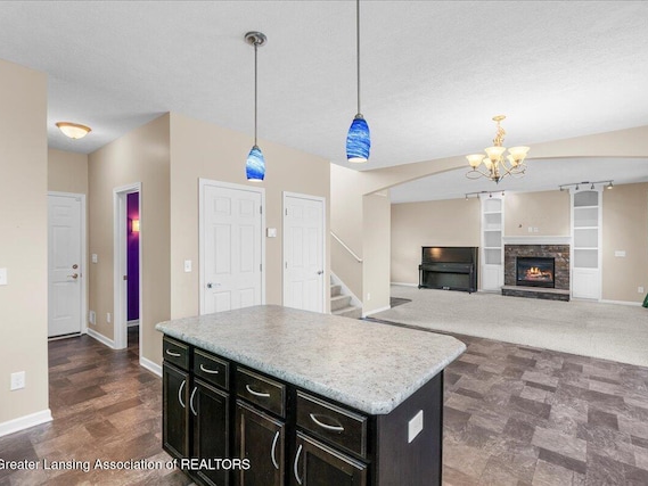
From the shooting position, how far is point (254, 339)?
1.79 m

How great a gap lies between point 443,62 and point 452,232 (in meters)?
8.10

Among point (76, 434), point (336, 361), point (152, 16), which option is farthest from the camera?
point (76, 434)

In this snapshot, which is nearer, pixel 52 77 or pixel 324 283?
pixel 52 77

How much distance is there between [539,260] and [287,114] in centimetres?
811

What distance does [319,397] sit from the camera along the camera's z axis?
1.29m

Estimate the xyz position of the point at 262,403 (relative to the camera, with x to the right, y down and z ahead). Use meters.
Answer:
(-0.28, 0.72, 1.50)

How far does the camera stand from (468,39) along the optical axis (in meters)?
2.24

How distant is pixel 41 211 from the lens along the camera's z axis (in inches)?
104

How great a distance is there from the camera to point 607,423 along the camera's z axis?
2.63 metres

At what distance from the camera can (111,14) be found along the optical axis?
6.45 feet

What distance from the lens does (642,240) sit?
7302mm

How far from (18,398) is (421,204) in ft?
33.0

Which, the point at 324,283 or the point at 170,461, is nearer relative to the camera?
the point at 170,461

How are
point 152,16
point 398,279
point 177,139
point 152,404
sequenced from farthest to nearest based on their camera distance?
point 398,279
point 177,139
point 152,404
point 152,16

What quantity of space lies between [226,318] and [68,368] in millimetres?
2716

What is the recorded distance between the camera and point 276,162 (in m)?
4.53

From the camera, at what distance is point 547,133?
13.5ft

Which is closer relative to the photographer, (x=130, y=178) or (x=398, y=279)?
(x=130, y=178)

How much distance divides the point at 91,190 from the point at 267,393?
15.9 feet

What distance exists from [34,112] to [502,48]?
3542 mm

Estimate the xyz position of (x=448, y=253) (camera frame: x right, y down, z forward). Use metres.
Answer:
(3.69, 0.31, 9.99)

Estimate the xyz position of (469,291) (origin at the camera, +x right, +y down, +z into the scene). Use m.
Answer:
(4.03, 1.36, 9.28)
